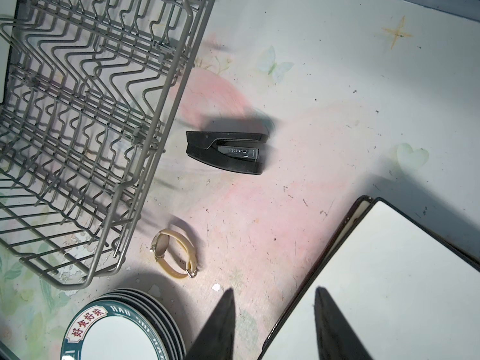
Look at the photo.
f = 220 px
If the black stapler were removed, would the number of items to the left of the gripper, from the camera's view, go down?
[1] no
[2] yes
2
As the wrist camera sees it, which direction, right or left, takes the gripper away from contact with the black stapler?
[1] left
[2] right
2
